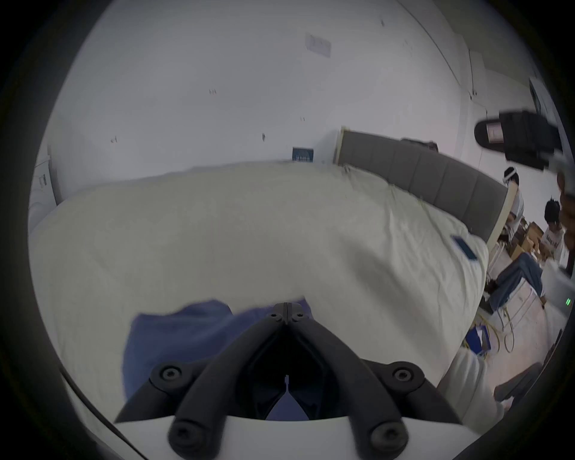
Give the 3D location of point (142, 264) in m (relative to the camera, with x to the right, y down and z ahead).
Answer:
(-0.265, 0.062, 0.230)

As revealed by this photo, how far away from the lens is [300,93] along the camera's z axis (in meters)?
0.916

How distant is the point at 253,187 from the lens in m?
0.596

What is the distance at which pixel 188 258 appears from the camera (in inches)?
10.63

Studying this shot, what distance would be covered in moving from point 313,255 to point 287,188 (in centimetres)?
35.6

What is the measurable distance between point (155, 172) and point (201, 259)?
933 millimetres

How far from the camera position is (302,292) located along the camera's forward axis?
253 millimetres

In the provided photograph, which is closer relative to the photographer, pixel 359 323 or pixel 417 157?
pixel 359 323

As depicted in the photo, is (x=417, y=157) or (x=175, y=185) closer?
(x=175, y=185)

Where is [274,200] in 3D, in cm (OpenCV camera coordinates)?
(-4.1, -9.3, 51.4)

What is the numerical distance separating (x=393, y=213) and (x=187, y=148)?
111.1cm

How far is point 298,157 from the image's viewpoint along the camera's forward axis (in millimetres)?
1178

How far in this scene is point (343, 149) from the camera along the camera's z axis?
113.7 centimetres

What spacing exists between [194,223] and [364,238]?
416 millimetres

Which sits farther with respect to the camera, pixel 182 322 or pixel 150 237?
pixel 150 237

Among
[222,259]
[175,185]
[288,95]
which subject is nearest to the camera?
[222,259]

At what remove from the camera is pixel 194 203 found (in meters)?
0.442

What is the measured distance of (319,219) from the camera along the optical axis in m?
0.451

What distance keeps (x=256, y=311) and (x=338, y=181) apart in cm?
72.7

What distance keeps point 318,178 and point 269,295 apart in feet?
2.210

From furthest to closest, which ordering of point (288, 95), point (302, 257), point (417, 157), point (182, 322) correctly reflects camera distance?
point (288, 95), point (417, 157), point (302, 257), point (182, 322)

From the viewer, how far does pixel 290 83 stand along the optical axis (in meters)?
0.848

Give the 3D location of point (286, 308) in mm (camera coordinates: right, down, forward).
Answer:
(-1, 50, 101)
